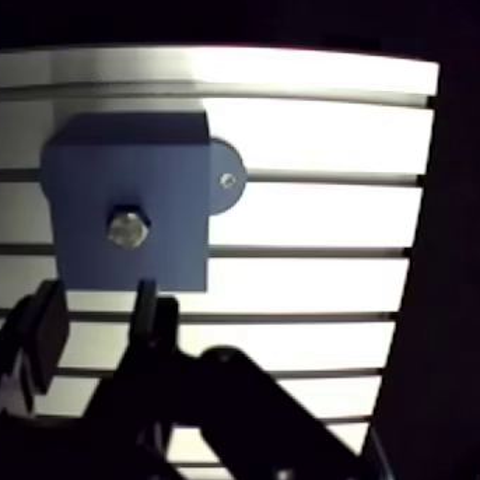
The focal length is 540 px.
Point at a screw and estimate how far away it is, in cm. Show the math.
Location: (129, 228)
Opposite edges: (108, 230), (149, 230)
Apparent size = 149 - 108 = 41 px
True size ≈ 1.8 cm
Distance = focal length * true size / apparent size = 540 * 1.8 / 41 = 23.7 cm
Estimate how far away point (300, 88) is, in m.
0.292
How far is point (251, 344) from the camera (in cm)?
36.4
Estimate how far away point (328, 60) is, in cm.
27.8
